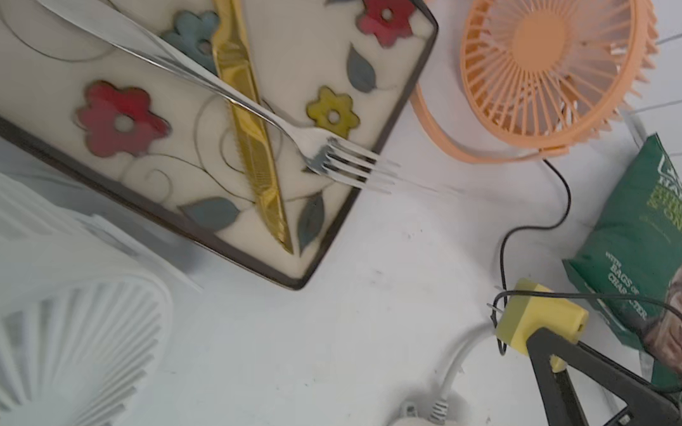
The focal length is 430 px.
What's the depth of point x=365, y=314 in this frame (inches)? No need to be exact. 12 in
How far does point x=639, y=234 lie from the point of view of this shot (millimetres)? 358 mm
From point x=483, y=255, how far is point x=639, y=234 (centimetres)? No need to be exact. 15 cm
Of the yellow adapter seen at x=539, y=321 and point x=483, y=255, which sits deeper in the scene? Point x=483, y=255
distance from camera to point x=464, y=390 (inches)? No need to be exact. 14 in
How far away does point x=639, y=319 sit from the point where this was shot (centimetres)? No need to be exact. 34 cm
